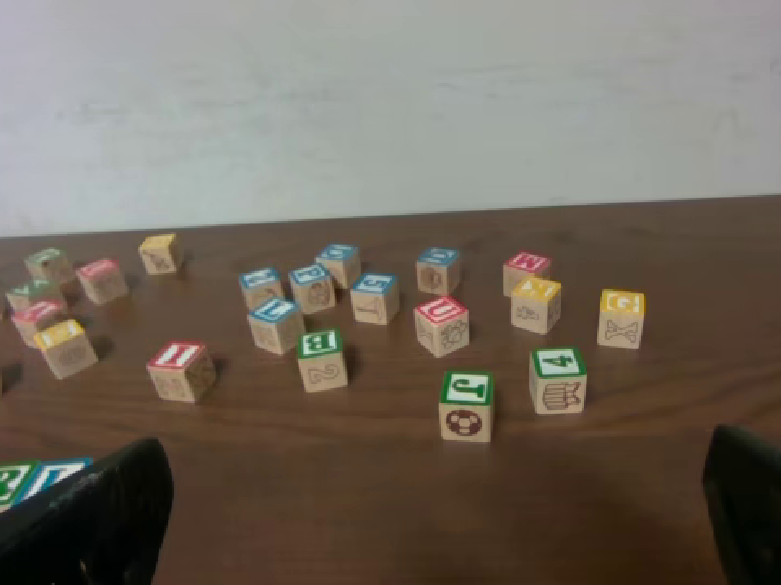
**Question:** Is the yellow-faced cube at (620, 322) less than 140 mm from where the fingers end? (Y/N)
**Answer:** N.

**Question:** Right or left: which way to slide the gripper toward the red-faced cube at (183, 374)? Reply in plain English.
**Answer:** left

**Question:** how far do I still have to push forward to be even with the red-faced cube at (183, 374)
Reply in plain English.
**Answer:** 227 mm more.

